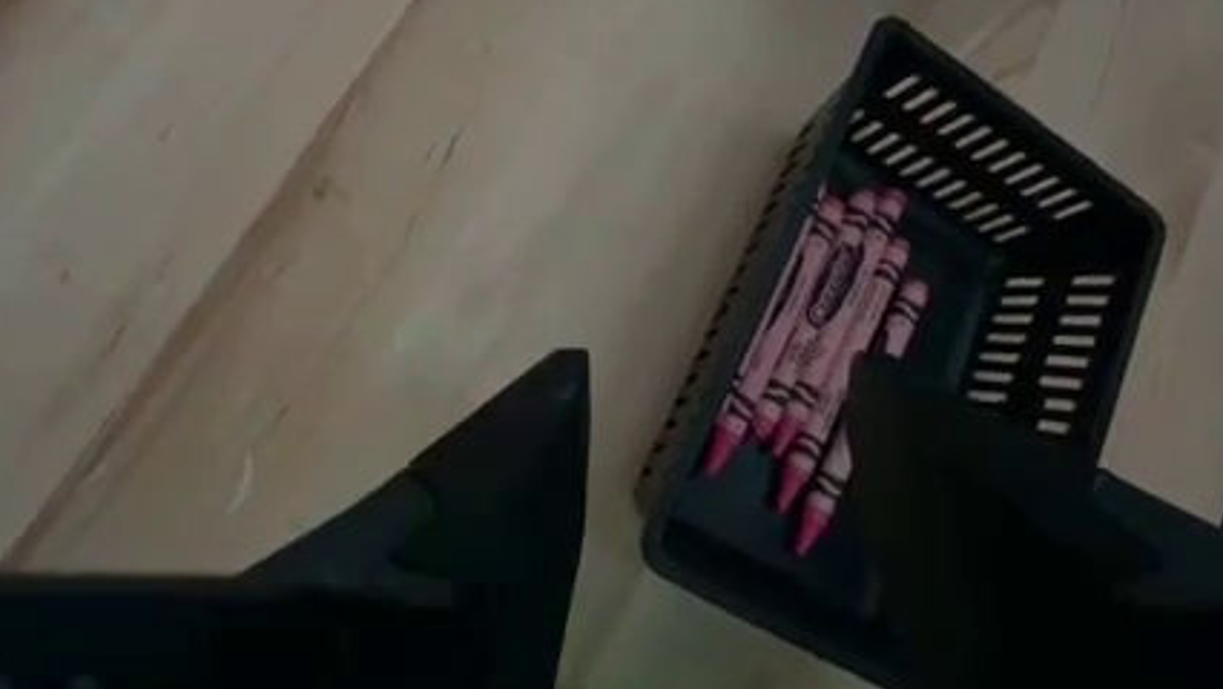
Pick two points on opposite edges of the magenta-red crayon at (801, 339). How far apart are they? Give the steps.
Physical size ~ 8.5 cm
Edges: (755, 435), (873, 193)
Size in pixels = sqrt((873 - 755)**2 + (435 - 193)**2) = 269 px
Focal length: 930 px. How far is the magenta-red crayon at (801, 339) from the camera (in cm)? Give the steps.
Distance from the camera = focal length * physical size / size in pixels = 930 * 8.5 / 269 = 29.4 cm
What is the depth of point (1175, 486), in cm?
33.2
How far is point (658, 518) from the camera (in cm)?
20.8
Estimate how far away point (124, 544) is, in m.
0.217
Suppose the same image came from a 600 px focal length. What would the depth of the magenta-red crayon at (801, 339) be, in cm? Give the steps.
Distance from the camera = focal length * physical size / size in pixels = 600 * 8.5 / 269 = 19.0 cm
